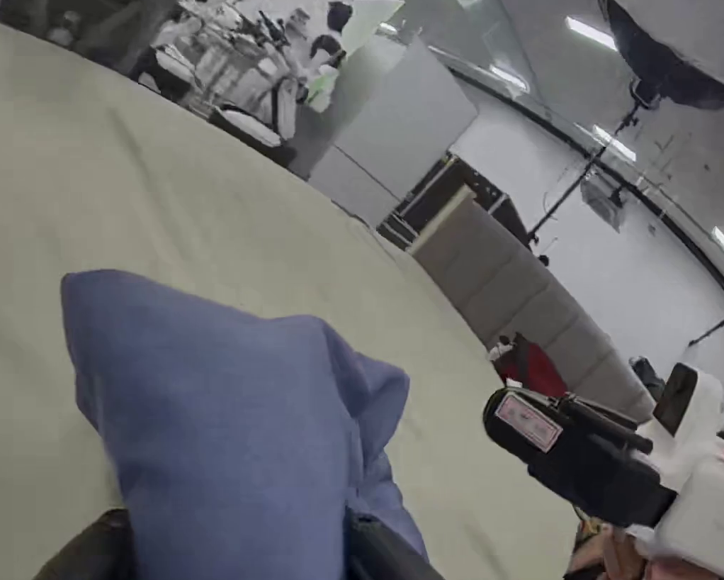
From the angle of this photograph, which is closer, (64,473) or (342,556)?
(342,556)

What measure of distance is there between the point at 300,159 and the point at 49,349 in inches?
142.60

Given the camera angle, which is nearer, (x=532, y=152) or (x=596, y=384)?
(x=596, y=384)

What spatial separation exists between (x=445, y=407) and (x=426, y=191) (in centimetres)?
476.8

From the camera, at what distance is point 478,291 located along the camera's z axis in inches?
57.97

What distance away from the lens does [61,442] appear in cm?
12.7

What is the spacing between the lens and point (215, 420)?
0.085 meters

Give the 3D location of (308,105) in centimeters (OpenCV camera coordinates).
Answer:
(-41.0, -172.0, 352.2)

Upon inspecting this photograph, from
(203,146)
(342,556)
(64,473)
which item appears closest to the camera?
(342,556)

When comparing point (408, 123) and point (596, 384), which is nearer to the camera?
point (596, 384)

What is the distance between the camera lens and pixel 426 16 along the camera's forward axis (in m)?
6.879

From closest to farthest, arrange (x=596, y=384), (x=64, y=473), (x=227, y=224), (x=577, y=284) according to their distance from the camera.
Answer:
(x=64, y=473), (x=227, y=224), (x=596, y=384), (x=577, y=284)

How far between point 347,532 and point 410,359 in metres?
0.525

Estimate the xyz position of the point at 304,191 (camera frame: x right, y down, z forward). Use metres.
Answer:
(-0.144, -0.262, 1.046)

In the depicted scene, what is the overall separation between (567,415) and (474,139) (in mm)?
8576

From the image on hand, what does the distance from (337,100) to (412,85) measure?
2.306ft

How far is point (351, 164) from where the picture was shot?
11.551ft

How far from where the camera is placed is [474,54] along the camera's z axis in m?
7.718

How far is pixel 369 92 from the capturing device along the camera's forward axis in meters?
3.236

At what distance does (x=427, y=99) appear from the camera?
11.064ft

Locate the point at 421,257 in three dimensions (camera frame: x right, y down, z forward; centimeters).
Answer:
(24.4, -13.4, 165.5)

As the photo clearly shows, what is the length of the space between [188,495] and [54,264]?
8.01 inches

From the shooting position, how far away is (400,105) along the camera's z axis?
10.874 ft
